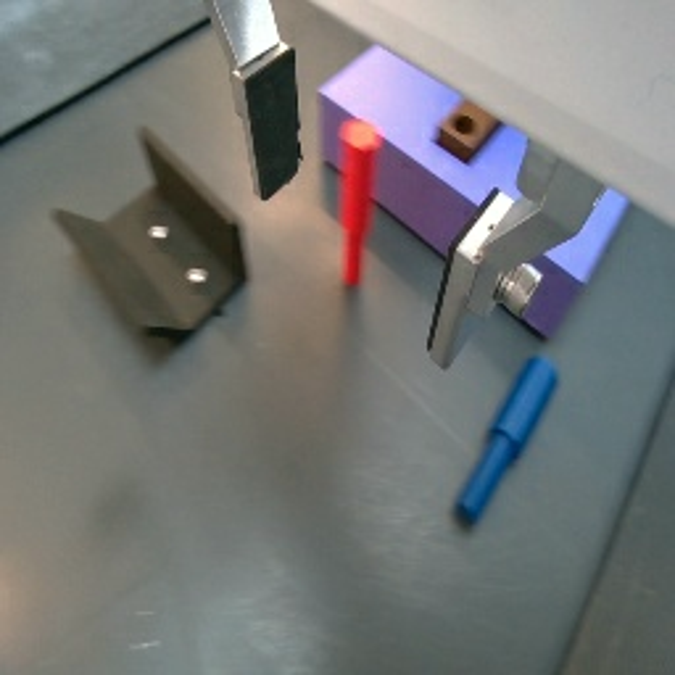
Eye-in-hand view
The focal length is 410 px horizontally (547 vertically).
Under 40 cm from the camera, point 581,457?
Yes.
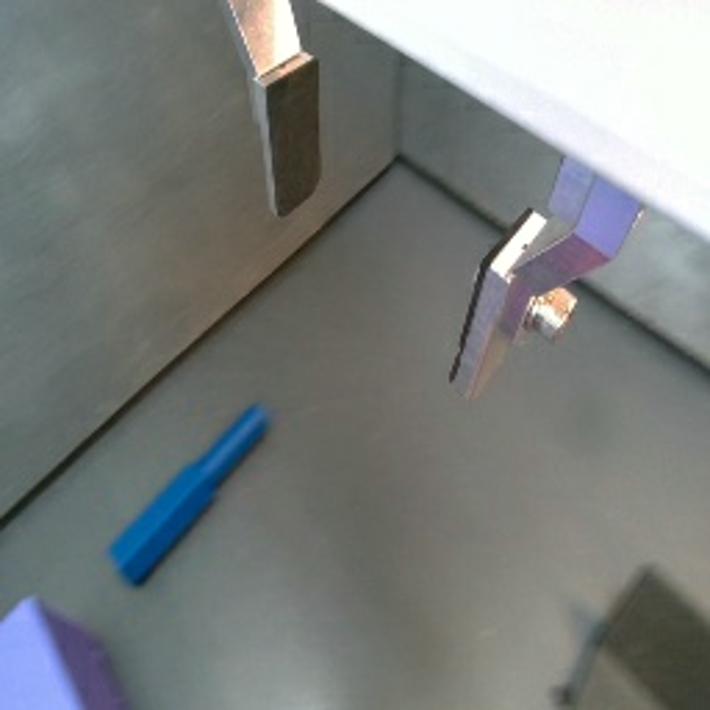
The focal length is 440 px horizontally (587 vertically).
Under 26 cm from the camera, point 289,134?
Yes.
